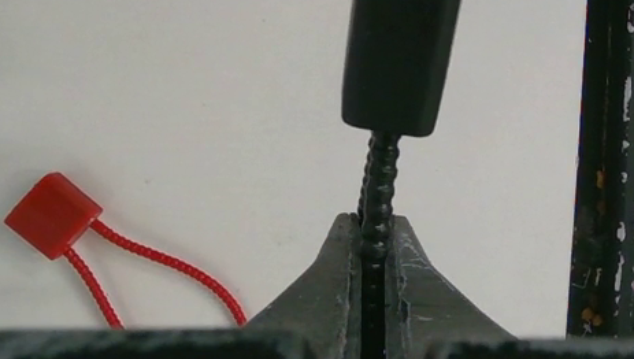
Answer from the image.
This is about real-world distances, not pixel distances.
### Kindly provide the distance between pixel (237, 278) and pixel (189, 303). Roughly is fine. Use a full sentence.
Measured in 3D, the distance from pixel (237, 278) to pixel (189, 303) is 0.03 m.

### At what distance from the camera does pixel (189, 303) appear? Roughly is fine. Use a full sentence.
Looking through the camera, pixel (189, 303) is about 0.33 m away.

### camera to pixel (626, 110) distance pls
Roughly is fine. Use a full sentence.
The z-distance from the camera to pixel (626, 110) is 0.30 m.

